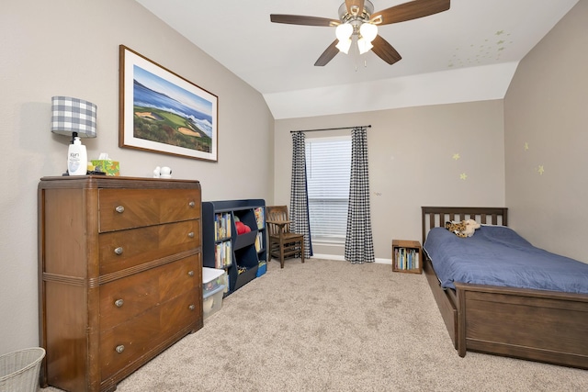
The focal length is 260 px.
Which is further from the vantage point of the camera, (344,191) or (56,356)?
(344,191)

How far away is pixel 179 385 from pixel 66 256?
969mm

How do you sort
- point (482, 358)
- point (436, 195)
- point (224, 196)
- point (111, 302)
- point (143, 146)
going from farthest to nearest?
point (436, 195) > point (224, 196) > point (143, 146) > point (482, 358) > point (111, 302)

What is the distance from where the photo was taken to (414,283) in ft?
10.5

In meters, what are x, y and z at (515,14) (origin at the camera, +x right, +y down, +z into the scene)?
(2.01, -1.65, 2.34)

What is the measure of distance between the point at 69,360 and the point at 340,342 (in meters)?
1.67

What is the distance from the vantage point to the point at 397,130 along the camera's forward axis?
4.10 metres

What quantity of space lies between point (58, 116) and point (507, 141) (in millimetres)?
4810

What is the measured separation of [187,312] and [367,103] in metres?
3.77

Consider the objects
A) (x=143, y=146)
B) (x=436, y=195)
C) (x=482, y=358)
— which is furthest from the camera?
(x=436, y=195)

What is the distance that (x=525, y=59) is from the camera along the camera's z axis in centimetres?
312

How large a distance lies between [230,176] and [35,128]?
6.68 ft

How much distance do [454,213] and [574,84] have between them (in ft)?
6.46

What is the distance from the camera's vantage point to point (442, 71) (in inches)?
137

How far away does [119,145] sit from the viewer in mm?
2023

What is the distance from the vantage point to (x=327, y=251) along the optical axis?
4.48 meters

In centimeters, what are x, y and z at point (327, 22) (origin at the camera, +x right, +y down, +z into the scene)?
(25, -129, 192)

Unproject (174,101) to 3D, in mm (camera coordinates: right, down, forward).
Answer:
(-1155, -911, 2490)

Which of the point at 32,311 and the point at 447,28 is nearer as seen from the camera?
the point at 32,311

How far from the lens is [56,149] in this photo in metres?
1.63

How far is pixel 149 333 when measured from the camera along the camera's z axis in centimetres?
168

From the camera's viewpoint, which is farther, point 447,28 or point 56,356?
point 447,28

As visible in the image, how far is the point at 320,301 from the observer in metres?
2.67
